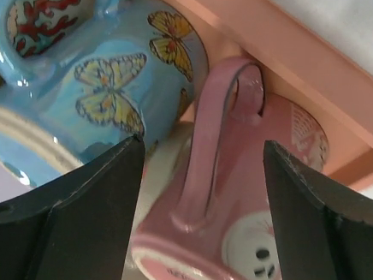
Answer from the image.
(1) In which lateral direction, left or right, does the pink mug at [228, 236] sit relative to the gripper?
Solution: right
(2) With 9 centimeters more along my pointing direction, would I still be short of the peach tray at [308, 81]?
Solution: nope
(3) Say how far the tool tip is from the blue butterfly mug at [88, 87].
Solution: 6.0 centimeters
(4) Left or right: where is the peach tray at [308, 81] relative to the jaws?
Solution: right
